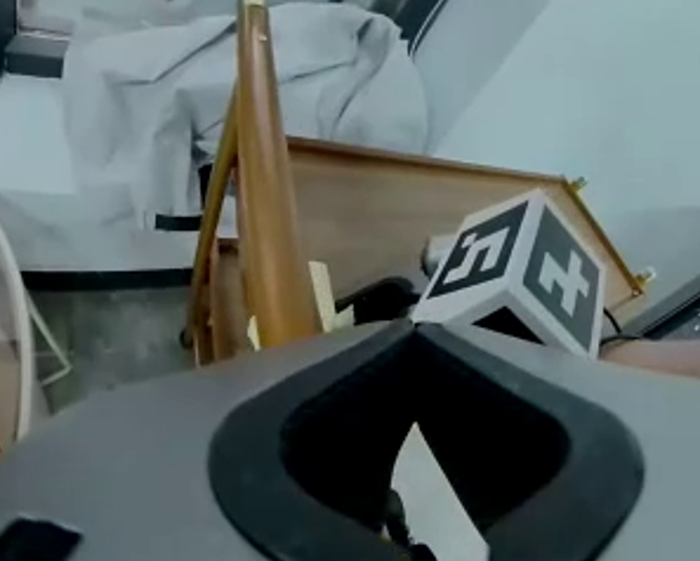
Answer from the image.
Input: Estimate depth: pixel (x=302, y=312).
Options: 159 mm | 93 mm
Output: 159 mm
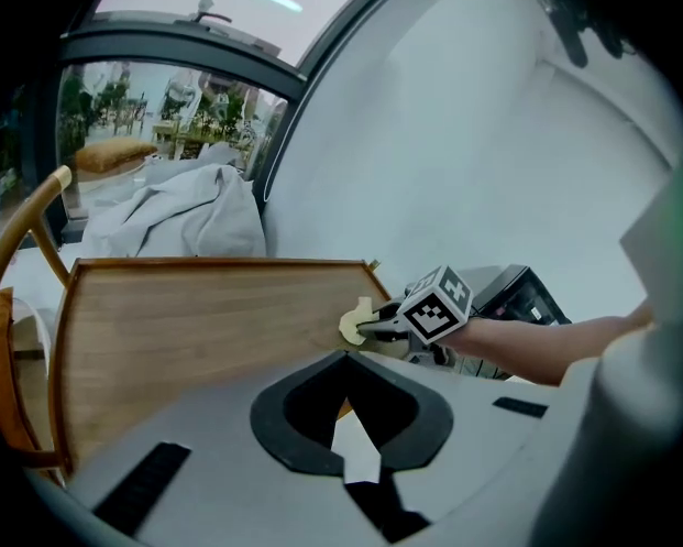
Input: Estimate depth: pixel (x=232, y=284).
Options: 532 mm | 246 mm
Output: 246 mm
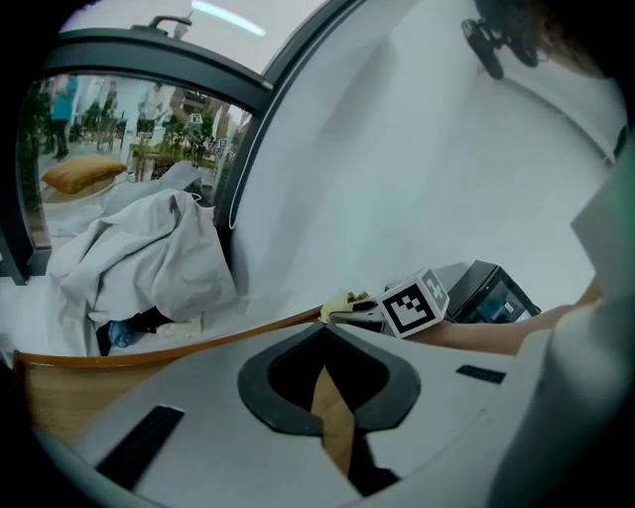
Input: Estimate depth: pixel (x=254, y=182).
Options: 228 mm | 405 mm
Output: 405 mm
